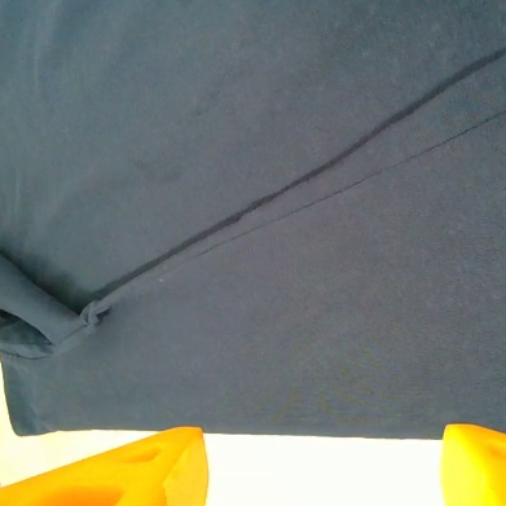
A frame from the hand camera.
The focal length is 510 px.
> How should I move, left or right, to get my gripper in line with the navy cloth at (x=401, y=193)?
Should be right.
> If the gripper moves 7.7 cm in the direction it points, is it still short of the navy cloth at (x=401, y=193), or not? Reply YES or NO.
YES
